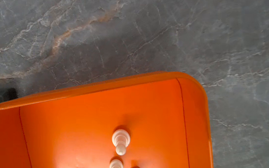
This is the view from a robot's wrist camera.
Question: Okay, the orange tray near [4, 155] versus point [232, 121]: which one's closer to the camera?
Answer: The orange tray near [4, 155]

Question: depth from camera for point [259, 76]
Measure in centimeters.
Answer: 19 centimeters

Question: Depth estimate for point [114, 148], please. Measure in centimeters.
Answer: 18 centimeters

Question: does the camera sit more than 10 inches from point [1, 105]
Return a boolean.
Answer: False

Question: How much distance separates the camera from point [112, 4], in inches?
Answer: 7 inches

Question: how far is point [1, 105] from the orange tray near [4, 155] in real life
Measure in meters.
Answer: 0.05 meters

